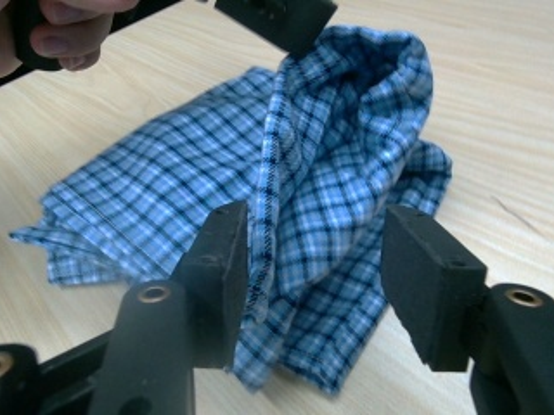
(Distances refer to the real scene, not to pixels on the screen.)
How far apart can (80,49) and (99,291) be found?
0.383 feet

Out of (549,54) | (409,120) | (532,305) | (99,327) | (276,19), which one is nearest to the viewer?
(532,305)

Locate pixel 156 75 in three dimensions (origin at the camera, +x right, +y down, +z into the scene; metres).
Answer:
(-0.113, -0.124, 0.353)

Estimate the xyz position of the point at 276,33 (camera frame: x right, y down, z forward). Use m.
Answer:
(0.000, -0.062, 0.134)

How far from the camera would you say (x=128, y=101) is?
0.326 m

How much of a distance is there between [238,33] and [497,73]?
251 millimetres

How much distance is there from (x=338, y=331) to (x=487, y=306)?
0.302 ft

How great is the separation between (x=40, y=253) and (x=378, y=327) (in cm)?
19.0

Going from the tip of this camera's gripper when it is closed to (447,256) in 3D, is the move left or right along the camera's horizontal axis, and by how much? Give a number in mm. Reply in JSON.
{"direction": "right", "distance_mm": 23}

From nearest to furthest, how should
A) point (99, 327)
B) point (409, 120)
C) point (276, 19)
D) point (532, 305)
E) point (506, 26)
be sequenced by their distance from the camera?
point (532, 305) → point (276, 19) → point (409, 120) → point (99, 327) → point (506, 26)

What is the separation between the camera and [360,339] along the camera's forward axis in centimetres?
15.0

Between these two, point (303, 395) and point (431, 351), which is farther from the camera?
point (303, 395)

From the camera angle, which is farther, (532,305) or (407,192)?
(407,192)

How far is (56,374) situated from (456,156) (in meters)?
0.221

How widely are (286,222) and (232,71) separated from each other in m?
0.237

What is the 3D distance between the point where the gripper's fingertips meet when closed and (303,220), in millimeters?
28

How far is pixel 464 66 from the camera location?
0.945ft

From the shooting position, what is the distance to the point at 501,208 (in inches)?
7.36

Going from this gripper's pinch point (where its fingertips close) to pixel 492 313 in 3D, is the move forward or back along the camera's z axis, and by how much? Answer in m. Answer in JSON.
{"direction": "back", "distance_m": 0.048}

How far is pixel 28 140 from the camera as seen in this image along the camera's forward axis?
306 mm

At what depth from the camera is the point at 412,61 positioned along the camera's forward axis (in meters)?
0.144

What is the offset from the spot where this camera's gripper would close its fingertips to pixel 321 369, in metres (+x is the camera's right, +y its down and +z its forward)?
(0.007, 0.056, 0.031)

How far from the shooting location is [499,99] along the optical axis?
0.253m

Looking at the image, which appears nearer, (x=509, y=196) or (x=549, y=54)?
(x=509, y=196)

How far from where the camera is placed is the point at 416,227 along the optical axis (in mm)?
86

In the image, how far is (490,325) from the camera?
65 millimetres

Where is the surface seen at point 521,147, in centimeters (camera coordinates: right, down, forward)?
(14.4, -3.5, 21.8)
